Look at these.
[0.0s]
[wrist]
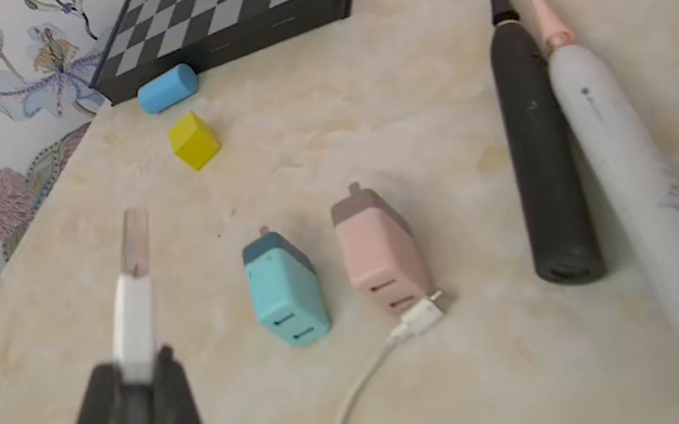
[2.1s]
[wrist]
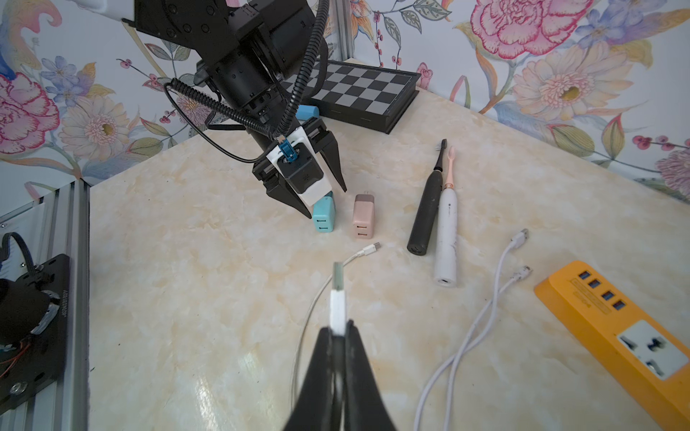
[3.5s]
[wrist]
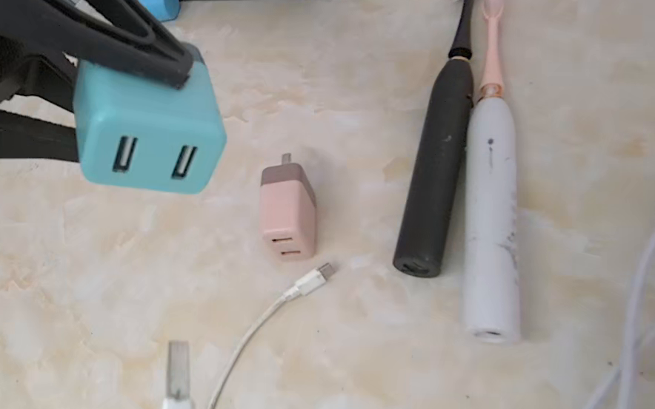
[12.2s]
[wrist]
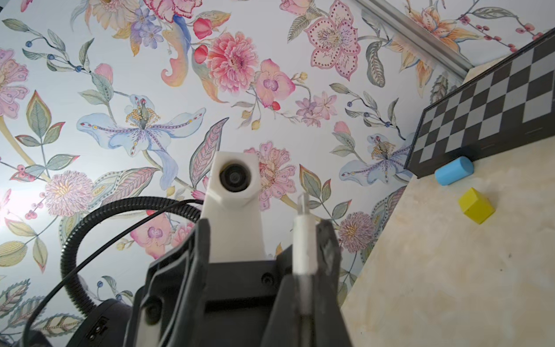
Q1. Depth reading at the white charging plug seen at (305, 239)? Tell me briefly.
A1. Somewhere near 3.5 in.

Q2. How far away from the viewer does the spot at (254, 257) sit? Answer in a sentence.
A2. It's about 7.2 in away.

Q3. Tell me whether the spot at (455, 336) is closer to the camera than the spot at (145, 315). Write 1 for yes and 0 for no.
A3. 0

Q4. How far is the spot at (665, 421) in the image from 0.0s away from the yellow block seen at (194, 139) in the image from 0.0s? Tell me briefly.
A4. 12.1 in or so.

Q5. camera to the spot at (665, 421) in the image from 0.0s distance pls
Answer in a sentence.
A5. It's about 10.6 in away.

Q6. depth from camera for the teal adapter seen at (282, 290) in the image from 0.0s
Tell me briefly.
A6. Close to 12.9 in.

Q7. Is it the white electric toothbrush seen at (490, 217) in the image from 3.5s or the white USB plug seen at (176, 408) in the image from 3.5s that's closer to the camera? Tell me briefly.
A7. The white USB plug, by the look of it.

